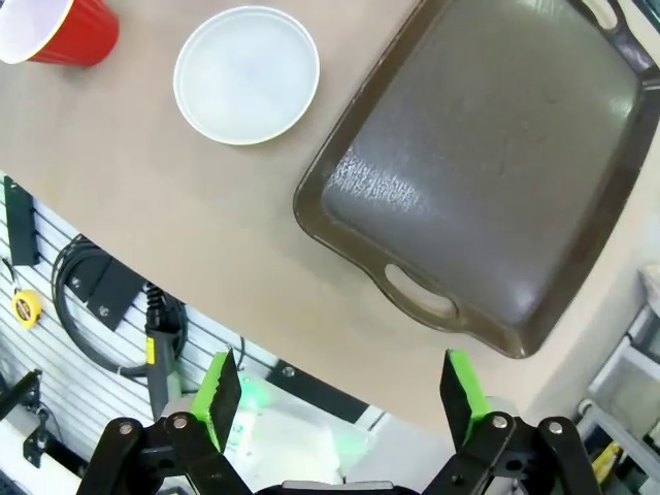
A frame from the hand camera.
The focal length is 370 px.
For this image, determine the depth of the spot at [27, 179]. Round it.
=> 31 cm
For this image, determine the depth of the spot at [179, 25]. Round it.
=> 28 cm
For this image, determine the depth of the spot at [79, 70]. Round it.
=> 29 cm
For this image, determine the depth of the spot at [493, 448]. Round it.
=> 9 cm
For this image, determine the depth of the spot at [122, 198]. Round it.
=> 32 cm
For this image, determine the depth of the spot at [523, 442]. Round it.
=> 9 cm
